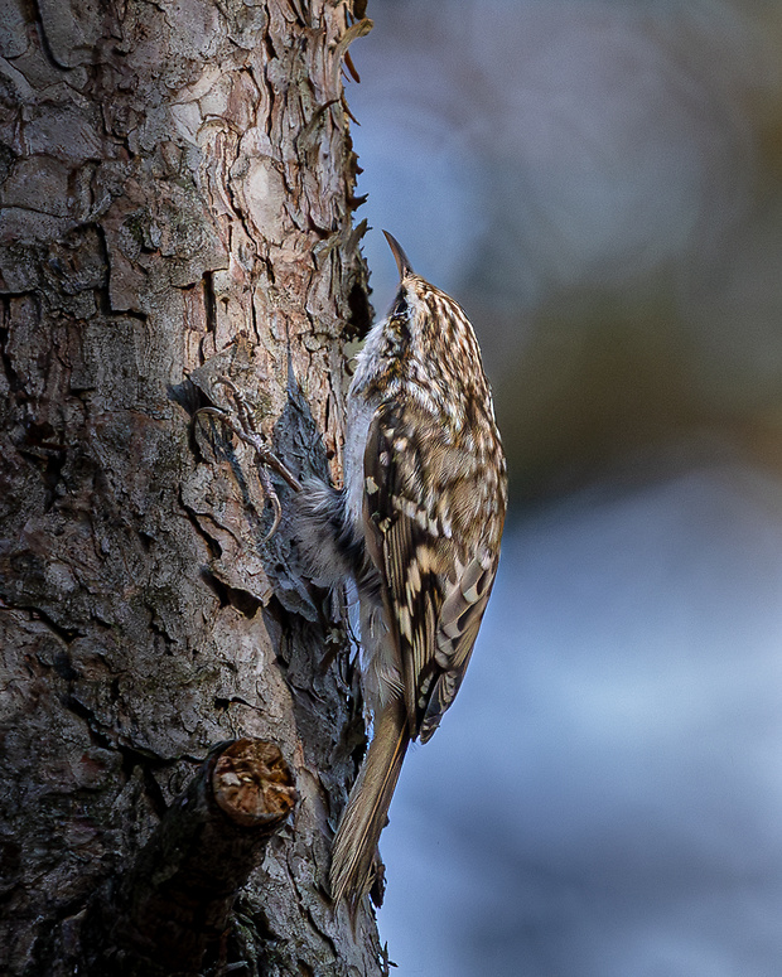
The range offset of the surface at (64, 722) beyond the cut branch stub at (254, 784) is 5.8 cm.
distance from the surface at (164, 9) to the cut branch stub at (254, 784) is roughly 22.3 cm
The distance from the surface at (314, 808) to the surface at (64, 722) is 7.1 cm.
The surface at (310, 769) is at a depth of 38.1 cm.
